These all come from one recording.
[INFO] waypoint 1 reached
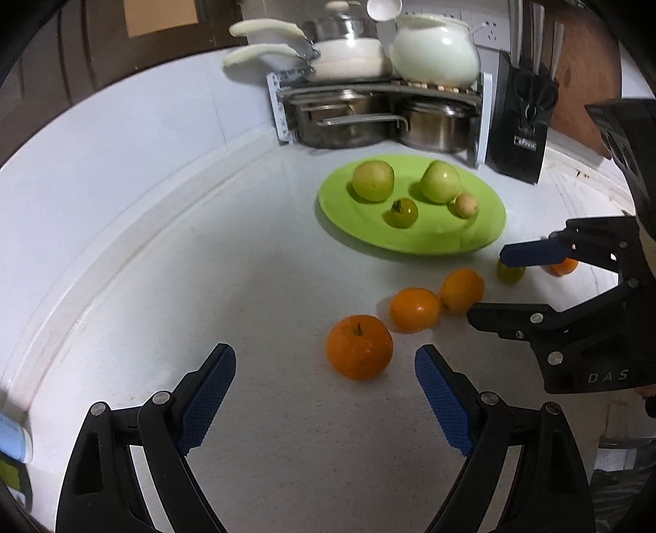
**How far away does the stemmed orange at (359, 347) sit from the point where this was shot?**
Roughly 134 millimeters.

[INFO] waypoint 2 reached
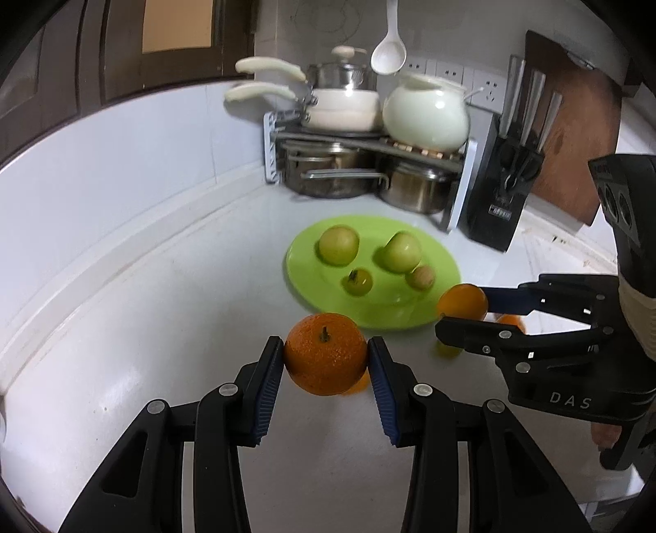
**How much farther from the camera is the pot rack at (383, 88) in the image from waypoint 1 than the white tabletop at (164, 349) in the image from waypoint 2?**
92 millimeters.

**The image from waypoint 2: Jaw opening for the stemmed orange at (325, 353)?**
Roughly 37 millimeters.

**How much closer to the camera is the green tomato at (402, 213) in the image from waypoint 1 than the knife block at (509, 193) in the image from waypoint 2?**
88 millimeters.

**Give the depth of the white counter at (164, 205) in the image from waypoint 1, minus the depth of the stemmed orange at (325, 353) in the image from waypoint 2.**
211 millimeters.

